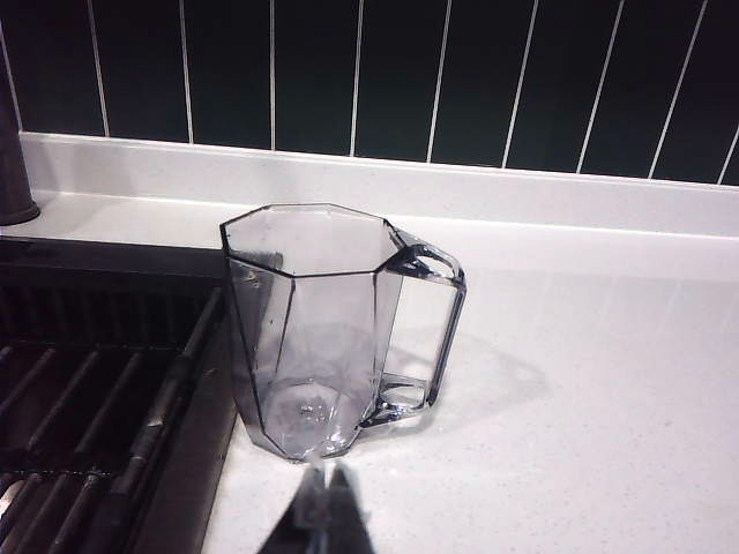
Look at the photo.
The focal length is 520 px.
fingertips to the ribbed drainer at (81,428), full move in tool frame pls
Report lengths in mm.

Left: 183 mm / down: 178 mm / forward: 170 mm.

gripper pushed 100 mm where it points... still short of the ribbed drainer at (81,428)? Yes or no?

Yes.

